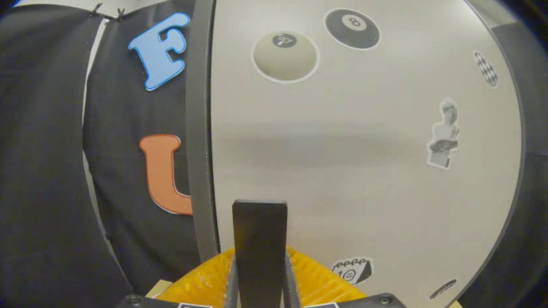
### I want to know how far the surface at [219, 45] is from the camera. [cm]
13.6

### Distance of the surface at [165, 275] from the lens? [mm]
596

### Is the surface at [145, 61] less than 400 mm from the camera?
no

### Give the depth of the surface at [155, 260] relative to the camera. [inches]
23.5

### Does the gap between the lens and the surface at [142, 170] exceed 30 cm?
yes

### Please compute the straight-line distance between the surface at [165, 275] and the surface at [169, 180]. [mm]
445

